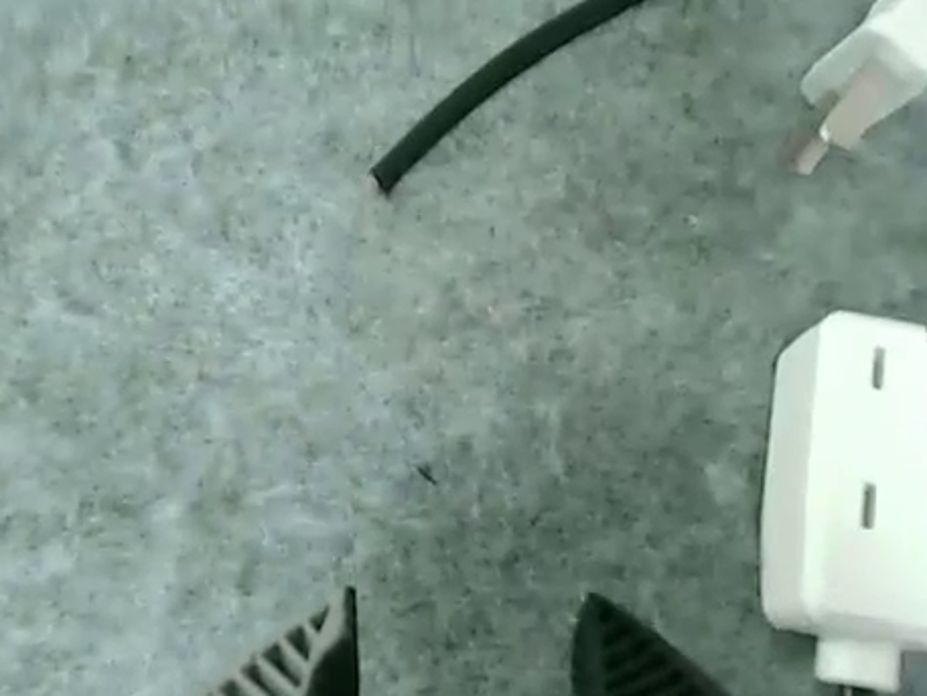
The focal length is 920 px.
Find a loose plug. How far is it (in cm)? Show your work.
Position in the image: (871, 67)
Edges: (845, 37), (911, 100)
Size in the image = √((911 − 845)² + (100 − 37)²) = 91 px
Real size ≈ 1.3 cm
Distance = focal length × real size / size in the image = 920 × 1.3 / 91 = 13.1 cm
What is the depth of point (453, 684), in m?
0.135
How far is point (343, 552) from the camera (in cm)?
13.6
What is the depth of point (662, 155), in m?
0.144
